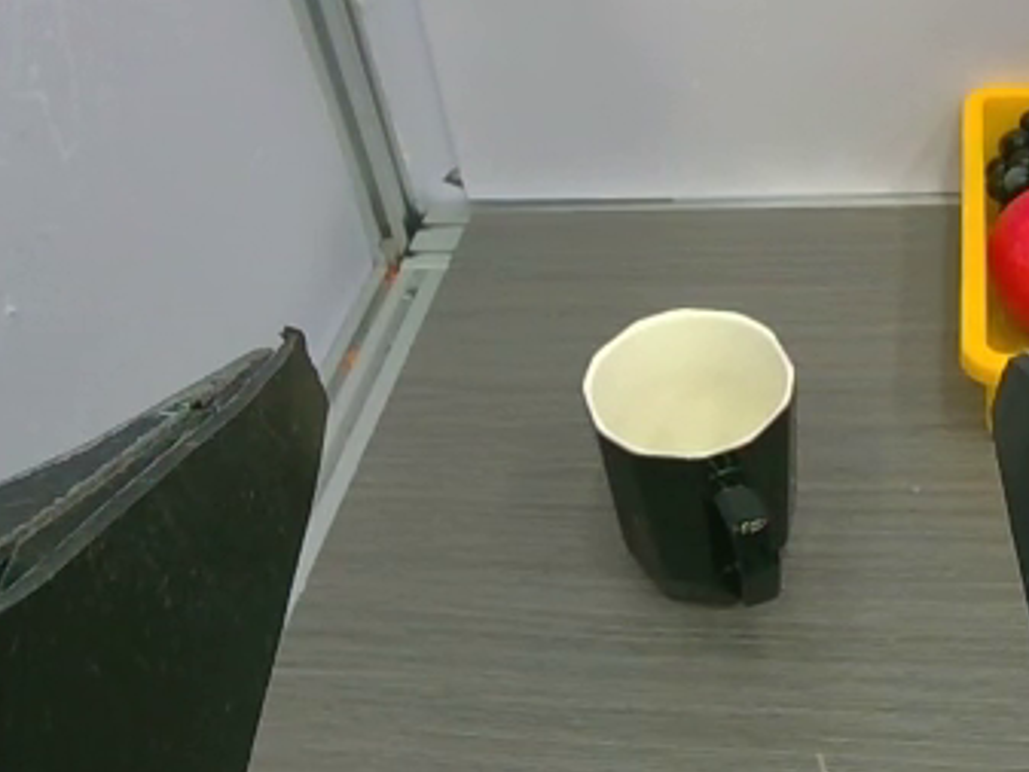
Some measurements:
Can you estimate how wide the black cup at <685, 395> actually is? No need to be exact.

7 centimeters

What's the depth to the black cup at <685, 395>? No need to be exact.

51 centimeters

